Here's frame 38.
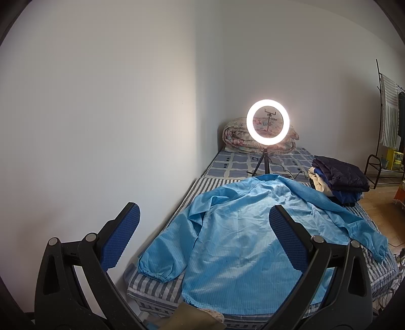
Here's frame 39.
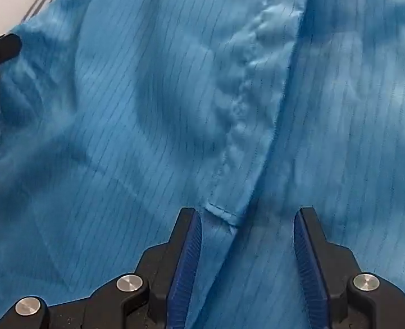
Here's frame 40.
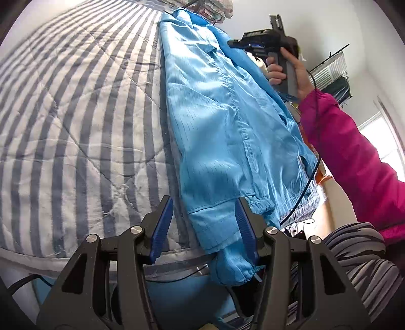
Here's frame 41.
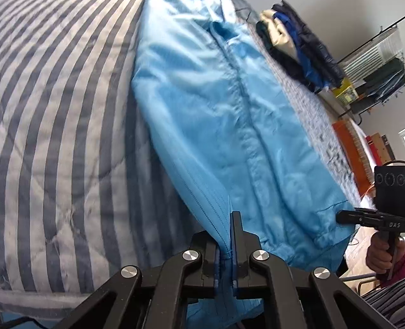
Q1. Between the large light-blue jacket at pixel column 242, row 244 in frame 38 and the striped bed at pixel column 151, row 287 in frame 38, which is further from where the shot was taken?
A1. The large light-blue jacket

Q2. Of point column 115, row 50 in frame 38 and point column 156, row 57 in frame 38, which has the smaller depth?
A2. Point column 115, row 50 in frame 38

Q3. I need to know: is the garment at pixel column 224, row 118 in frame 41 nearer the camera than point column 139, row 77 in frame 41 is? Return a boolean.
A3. False

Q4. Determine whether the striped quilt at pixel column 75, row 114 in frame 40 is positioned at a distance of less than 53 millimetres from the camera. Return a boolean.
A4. False

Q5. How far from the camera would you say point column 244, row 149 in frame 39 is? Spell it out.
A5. One hundred thirty-one millimetres

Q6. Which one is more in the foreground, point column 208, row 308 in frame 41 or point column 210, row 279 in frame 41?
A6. Point column 210, row 279 in frame 41

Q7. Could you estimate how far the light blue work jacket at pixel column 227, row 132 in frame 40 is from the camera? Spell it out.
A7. Two hundred forty-six millimetres

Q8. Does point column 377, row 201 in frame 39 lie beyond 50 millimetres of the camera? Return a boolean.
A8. True

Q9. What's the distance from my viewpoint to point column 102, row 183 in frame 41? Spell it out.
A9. One hundred thirty-three millimetres

